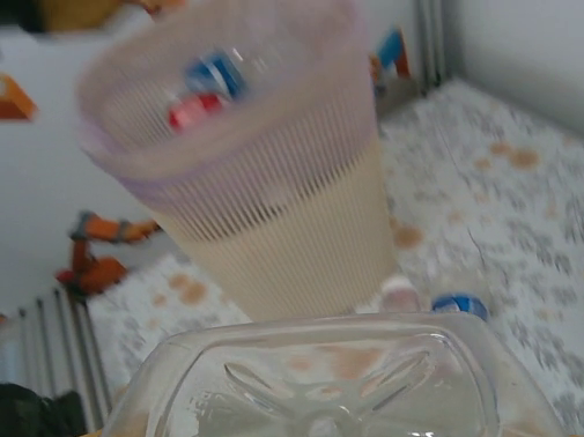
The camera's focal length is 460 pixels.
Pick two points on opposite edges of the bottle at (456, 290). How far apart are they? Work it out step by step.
Physical size ≈ 6.7 cm
Opposite edges: (433, 286), (491, 296)
Size in the image = √((491 − 433)² + (296 − 286)²) = 59 px
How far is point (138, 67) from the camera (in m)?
0.47
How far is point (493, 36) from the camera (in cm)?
72.7
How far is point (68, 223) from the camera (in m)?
0.68
